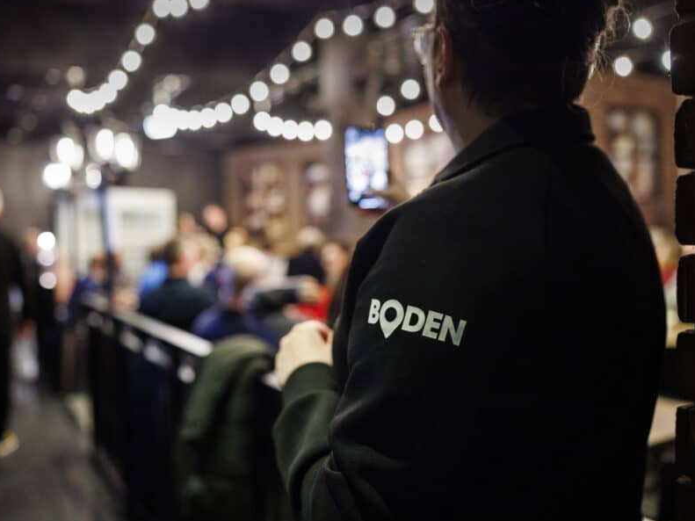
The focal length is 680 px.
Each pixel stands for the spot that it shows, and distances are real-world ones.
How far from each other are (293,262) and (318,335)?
19.4 feet

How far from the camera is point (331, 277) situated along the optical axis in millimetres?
5069

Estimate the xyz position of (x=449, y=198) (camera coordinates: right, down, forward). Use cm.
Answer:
(12, -7, 80)

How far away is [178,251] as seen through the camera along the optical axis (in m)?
4.43

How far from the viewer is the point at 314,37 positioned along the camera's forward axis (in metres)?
6.39

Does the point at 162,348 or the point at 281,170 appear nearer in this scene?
the point at 162,348

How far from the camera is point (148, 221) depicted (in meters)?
11.6

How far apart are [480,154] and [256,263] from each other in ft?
8.85

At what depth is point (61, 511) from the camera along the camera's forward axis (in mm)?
3666

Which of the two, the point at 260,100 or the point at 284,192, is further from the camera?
the point at 284,192

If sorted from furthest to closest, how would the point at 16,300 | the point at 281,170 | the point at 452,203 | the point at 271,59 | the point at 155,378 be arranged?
the point at 281,170
the point at 16,300
the point at 271,59
the point at 155,378
the point at 452,203

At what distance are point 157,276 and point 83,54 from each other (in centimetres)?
292

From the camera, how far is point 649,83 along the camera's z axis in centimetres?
597

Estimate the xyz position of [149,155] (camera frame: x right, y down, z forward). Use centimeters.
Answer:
(-354, -187, 1221)

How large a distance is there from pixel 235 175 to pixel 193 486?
33.2ft

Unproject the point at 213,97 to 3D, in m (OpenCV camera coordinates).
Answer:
(-1.65, -2.01, 8.43)

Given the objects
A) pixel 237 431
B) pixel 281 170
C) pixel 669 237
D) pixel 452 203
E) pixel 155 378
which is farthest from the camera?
pixel 281 170

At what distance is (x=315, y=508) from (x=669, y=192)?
5.46 meters

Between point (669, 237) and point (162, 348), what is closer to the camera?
point (162, 348)

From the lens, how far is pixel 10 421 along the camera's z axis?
5.50 metres

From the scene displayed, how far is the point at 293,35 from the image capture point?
6.68 meters

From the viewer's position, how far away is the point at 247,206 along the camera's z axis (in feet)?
38.3

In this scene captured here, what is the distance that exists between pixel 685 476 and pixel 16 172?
455 inches
